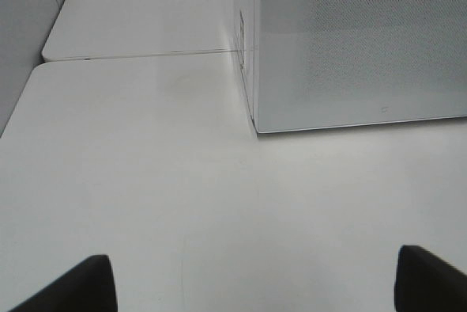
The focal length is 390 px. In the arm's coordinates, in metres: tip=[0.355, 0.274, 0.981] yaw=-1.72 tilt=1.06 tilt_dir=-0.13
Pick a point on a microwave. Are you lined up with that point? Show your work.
Microwave: at (325, 63)
Spot straight below the gripper: below the picture
Error right in the picture ≈ 0.087 m
Error up in the picture ≈ 0.342 m
Picture right, in the arm's axes = (cos(yaw), sin(yaw)) = (cos(-1.72), sin(-1.72)) = (-0.149, -0.989)
Picture up, in the arm's axes = (-sin(yaw), cos(yaw)) = (0.989, -0.149)
Move = error right * picture right + error up * picture up = 0.087 * (-0.149, -0.989) + 0.342 * (0.989, -0.149) = (0.325, -0.137) m
Goal = tip + move = (0.355, 0.274) + (0.325, -0.137) = (0.680, 0.137) m
Distance to move = sqrt(0.325^2 + (-0.137)^2) = 0.353 m
Lined up (within 0.02 m)? 0.353 >= 0.02, so no
